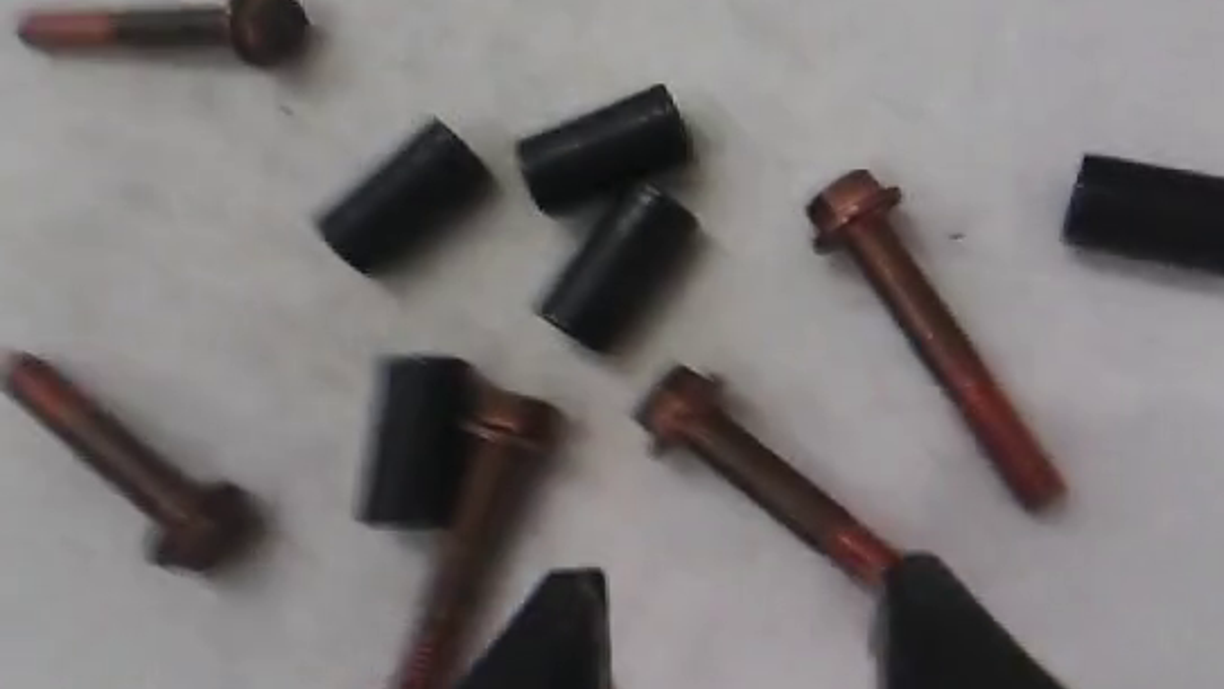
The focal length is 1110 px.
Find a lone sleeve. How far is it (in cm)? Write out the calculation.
Location: (1170, 215)
Edges: (1159, 263), (1177, 170)
Size in pixels = √((1177 - 1159)² + (263 - 170)²) = 95 px
Physical size ≈ 1.7 cm
Distance from the camera = focal length × physical size / size in pixels = 1110 × 1.7 / 95 = 19.9 cm
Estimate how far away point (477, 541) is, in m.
0.207
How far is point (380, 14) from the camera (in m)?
0.247
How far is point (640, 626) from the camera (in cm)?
20.6
